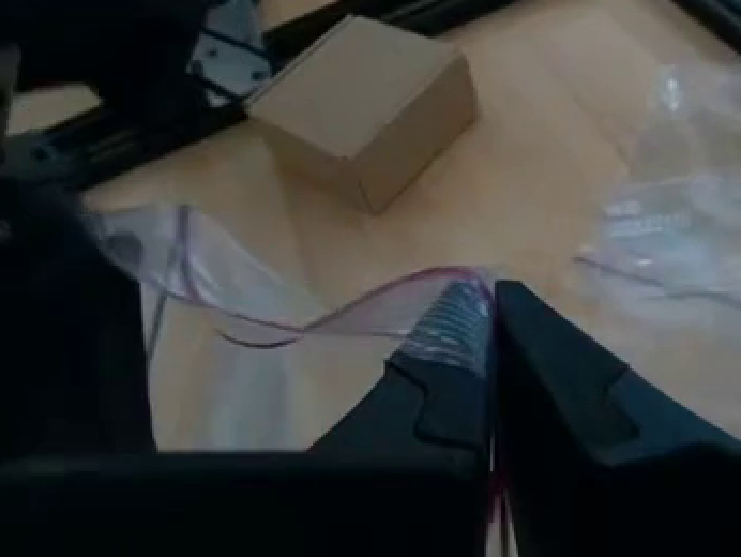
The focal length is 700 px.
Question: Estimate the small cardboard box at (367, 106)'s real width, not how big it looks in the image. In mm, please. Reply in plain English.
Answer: The span of the small cardboard box at (367, 106) from edge to edge is 118 millimetres.

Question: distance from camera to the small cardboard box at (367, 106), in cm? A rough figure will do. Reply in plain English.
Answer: Seen from the camera, the small cardboard box at (367, 106) lies at a depth of 41 centimetres.

